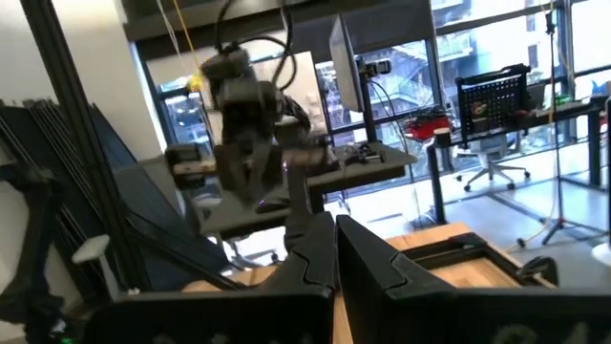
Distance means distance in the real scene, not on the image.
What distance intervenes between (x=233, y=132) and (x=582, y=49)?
4.760 metres

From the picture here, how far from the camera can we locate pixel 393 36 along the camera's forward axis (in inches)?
134.85

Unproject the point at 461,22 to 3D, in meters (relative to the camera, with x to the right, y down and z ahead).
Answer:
(1.678, -1.669, 3.430)

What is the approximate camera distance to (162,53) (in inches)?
126.48

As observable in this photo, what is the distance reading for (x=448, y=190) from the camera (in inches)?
131.48

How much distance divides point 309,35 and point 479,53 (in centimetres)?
194.5

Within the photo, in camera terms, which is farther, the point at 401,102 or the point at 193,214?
the point at 401,102

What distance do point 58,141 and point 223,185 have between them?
290.2 cm

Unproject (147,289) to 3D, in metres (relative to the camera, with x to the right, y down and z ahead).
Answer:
(-0.344, 0.246, 0.642)

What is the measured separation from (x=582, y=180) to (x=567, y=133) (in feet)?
3.185

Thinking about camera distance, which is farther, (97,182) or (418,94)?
(418,94)

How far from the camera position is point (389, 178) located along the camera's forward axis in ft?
3.448

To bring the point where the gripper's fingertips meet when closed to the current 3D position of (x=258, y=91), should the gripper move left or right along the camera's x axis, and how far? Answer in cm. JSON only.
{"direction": "left", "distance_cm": 6.9}

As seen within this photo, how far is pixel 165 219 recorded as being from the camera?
2.128 meters

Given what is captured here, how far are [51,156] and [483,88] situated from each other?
3.265 metres

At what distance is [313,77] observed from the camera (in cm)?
325.4

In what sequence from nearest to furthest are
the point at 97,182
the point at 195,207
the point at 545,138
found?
the point at 97,182
the point at 195,207
the point at 545,138

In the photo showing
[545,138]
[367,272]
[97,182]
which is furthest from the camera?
[545,138]

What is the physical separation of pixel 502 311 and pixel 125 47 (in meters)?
3.774

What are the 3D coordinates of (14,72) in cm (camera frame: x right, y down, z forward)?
(-239.7, -80.3, 247.4)

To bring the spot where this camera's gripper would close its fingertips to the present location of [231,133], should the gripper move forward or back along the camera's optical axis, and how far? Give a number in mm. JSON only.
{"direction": "forward", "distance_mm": 249}

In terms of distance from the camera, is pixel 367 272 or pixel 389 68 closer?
pixel 367 272

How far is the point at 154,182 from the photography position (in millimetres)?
2125

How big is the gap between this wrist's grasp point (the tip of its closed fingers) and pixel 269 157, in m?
0.246

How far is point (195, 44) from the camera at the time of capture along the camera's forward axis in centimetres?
317.4

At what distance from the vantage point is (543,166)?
9.909 ft

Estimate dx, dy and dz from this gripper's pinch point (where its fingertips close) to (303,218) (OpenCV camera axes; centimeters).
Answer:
(-2.8, 7.6, 52.3)
